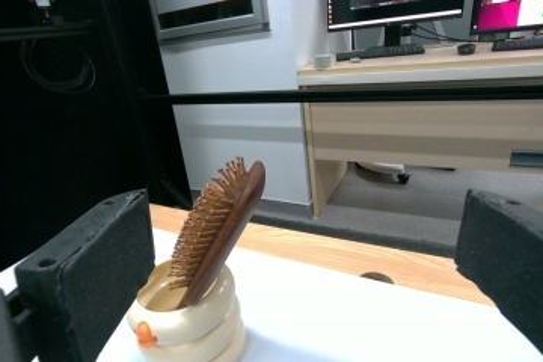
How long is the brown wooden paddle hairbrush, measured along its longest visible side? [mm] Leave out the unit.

108

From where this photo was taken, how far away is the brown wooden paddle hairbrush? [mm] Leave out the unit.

238

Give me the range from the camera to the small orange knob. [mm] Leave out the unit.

268

